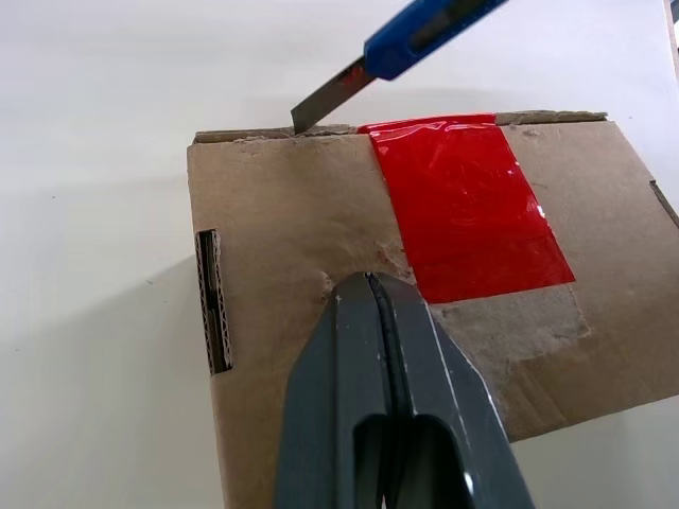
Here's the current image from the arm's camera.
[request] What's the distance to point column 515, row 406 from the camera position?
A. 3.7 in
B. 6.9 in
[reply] A.
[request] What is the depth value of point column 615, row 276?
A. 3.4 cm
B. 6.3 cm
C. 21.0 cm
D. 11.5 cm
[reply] D.
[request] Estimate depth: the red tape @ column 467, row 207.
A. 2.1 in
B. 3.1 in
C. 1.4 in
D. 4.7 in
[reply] D.
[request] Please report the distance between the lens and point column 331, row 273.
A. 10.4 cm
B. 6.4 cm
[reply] A.
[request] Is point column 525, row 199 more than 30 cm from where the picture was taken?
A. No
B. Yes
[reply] A.
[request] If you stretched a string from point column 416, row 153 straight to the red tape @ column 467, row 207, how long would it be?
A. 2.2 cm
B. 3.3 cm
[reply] A.
